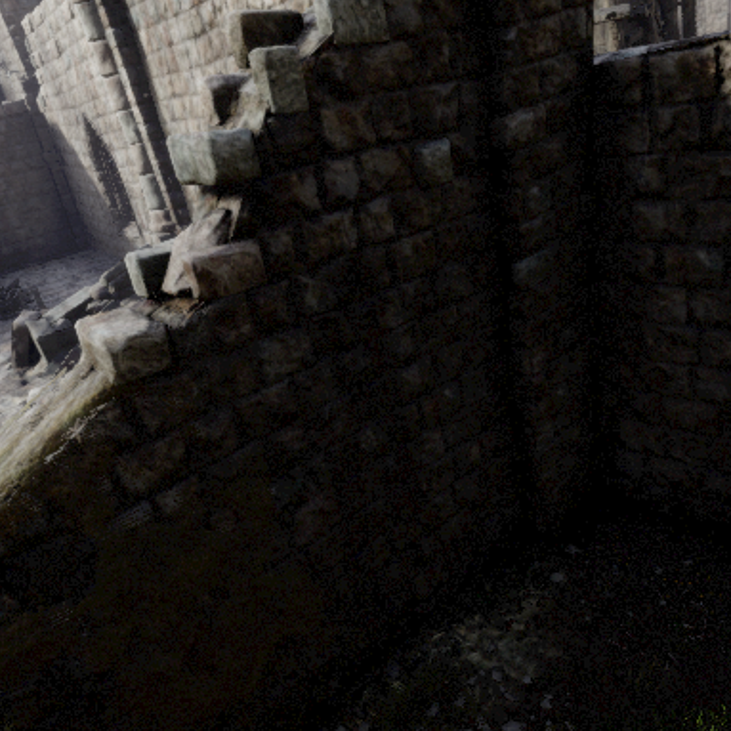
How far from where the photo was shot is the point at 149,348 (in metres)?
4.46

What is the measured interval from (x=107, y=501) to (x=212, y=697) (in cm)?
215

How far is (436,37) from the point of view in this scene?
207 inches

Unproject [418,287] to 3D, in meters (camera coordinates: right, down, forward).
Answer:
(0.53, -0.76, 5.90)

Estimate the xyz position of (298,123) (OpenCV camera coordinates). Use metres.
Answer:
(-0.51, -1.89, 4.74)

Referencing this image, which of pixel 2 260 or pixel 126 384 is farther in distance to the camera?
pixel 2 260

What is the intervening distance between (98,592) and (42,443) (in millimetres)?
1220

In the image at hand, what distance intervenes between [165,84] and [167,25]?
4.15 feet

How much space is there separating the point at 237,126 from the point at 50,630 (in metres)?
3.97

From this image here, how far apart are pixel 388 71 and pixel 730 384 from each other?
16.5 feet

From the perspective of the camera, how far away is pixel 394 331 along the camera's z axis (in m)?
5.85

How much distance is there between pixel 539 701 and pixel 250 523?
11.3 feet

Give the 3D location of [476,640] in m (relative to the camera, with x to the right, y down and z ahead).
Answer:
(1.26, 3.08, 6.86)

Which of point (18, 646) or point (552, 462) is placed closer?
point (18, 646)

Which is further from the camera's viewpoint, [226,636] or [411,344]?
[411,344]

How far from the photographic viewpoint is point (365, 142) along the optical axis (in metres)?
5.13

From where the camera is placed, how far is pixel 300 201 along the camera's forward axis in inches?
194

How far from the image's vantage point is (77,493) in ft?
14.5

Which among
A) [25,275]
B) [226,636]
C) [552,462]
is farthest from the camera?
[25,275]

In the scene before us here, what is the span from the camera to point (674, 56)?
5605 millimetres

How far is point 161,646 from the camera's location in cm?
506

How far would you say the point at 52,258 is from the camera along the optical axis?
21.2 m

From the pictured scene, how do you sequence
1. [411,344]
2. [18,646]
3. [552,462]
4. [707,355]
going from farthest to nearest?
[552,462]
[707,355]
[411,344]
[18,646]
